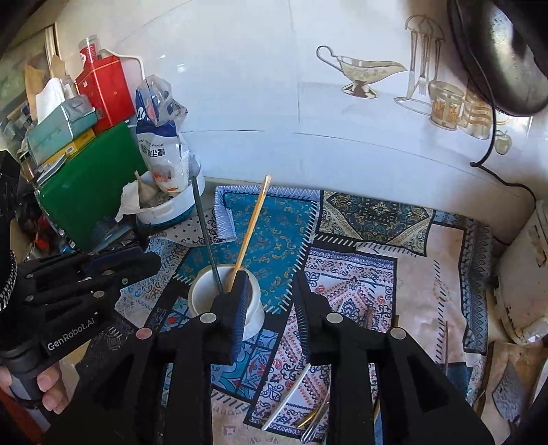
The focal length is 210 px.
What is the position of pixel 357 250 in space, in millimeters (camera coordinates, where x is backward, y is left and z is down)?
(-367, -165, 44)

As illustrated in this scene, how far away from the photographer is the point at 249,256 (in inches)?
15.36

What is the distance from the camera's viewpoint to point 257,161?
42.4 centimetres

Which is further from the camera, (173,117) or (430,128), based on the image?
(173,117)

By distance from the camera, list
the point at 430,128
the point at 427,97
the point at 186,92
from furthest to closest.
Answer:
the point at 186,92
the point at 430,128
the point at 427,97

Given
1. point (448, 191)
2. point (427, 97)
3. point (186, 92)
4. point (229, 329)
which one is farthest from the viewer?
point (186, 92)

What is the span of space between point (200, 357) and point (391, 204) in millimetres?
402

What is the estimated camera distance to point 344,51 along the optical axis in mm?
209

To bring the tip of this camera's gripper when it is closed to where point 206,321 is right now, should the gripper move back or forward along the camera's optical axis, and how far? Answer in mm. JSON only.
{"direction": "back", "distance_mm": 51}

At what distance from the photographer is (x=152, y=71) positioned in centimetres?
31.5

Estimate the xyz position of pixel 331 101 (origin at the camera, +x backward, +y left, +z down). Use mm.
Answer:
(-278, -99, -194)

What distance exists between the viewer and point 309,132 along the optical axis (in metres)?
0.34

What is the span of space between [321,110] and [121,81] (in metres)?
0.48

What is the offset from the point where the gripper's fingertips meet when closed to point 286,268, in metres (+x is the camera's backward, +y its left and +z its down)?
(-0.235, -0.031, 0.037)

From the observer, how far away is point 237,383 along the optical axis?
240 millimetres

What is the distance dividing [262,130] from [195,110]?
153mm

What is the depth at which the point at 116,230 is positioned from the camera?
1.269 ft

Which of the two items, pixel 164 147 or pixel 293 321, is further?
pixel 164 147

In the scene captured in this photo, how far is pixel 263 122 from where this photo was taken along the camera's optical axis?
0.35m

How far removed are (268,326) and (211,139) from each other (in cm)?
38.0

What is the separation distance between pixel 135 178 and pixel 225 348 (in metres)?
0.54

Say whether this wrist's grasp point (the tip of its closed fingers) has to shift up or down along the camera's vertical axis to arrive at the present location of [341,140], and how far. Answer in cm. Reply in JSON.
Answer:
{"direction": "up", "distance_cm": 18.1}

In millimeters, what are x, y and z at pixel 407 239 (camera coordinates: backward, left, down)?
(-369, -287, 26)

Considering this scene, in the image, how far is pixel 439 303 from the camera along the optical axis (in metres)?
0.27

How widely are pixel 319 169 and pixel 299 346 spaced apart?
309 mm

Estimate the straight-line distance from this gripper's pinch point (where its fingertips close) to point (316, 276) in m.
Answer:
0.23

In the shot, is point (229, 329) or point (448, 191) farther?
point (448, 191)
